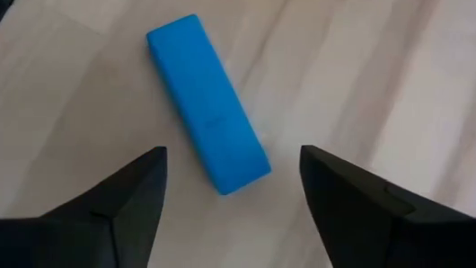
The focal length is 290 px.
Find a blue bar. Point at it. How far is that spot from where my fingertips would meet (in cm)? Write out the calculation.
Where the fingertips would meet: pixel (235, 158), depth ≈ 10.9 cm
Blue bar: pixel (207, 104), depth ≈ 12.1 cm
Ahead = object depth - fingertip depth = 12.1 - 10.9 = 1.2 cm
Right of the fingertips ≈ -1.1 cm
Down from the fingertips ≈ -2.0 cm
Total distance = sqrt(ahead^2 + right^2 + down^2) = sqrt(1.2^2 + (-1.1)^2 + (-2.0)^2) = 2.6 cm
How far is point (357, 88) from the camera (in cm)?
14.6
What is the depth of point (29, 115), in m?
0.131
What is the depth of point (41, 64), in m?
0.133
